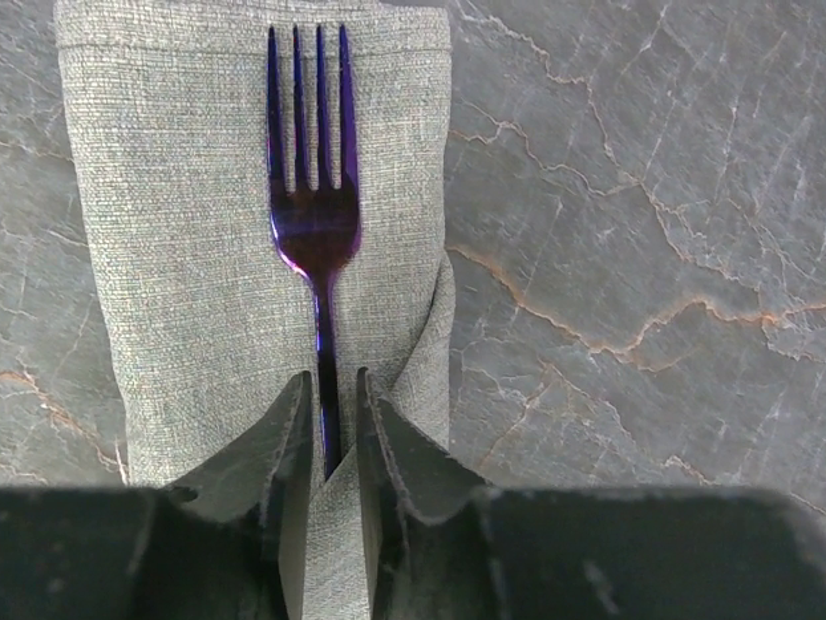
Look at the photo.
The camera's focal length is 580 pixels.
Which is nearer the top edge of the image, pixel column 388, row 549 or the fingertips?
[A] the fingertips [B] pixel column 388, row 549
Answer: [A]
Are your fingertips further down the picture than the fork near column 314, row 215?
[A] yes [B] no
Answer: [A]
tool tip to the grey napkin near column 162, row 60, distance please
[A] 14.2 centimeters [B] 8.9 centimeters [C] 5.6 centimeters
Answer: [B]
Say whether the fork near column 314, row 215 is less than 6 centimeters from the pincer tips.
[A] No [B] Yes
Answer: [B]
